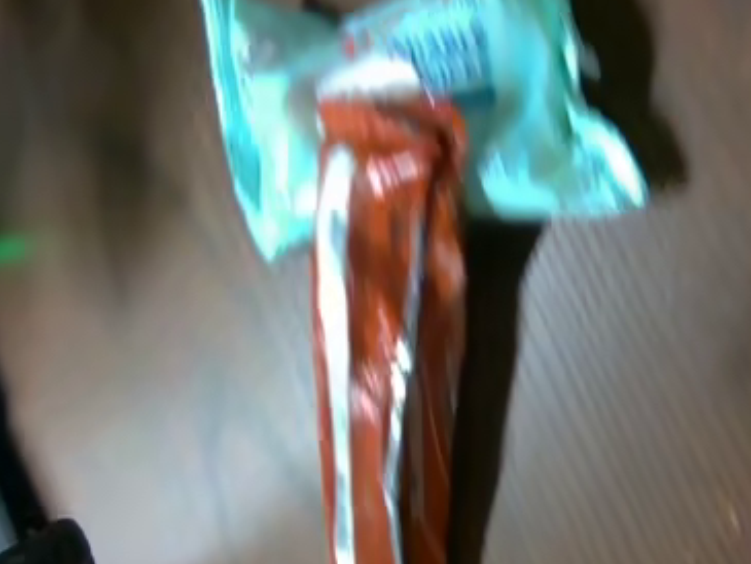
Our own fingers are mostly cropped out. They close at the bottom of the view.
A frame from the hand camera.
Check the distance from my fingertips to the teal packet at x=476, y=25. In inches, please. 4.7
